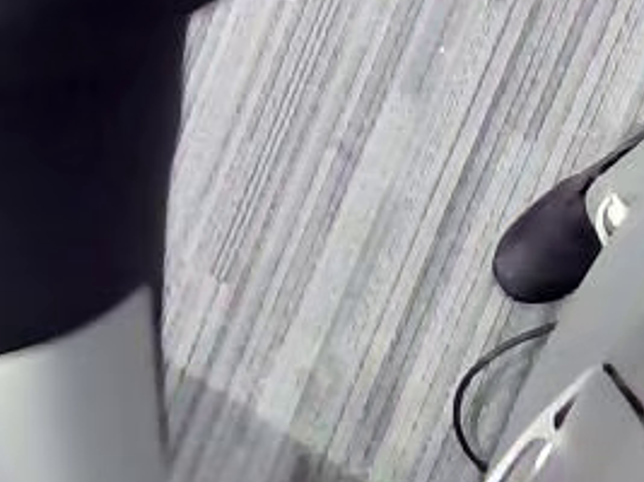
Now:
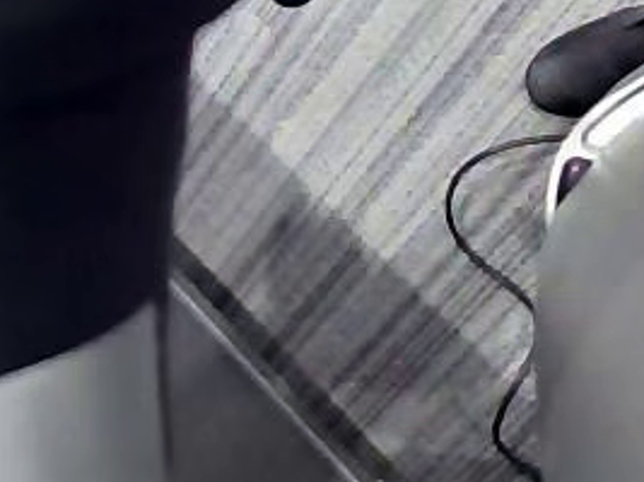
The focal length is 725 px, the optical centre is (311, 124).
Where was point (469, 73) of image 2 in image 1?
[437, 281]
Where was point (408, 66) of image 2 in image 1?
[375, 289]
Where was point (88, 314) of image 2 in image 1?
on the gripper
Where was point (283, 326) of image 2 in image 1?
out of view
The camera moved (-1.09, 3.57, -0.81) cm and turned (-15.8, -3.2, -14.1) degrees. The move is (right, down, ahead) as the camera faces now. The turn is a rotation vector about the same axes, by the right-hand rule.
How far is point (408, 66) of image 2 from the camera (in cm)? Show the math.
Match in image 1: (375, 289)
Lens distortion: small
With the camera's turn undone = (375, 289) rotated by (15.8, 3.2, 14.1) degrees = (397, 104)
Disparity in y = 104 - 66 = 38 px
Pixels from centre = 104 - 124 = -20 px
Depth = (focal length · move down - pixels from centre · move ahead) / disparity = (725 · 3.57 - (-20) · (-0.81)) / 38 = (2588.25 - 16.2) / 38 = 2572.05 / 38 = 67.7 cm
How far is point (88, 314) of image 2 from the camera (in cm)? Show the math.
Match in image 1: it moves with the camera, so can't triangulate
Depth ≈ 6.2 cm
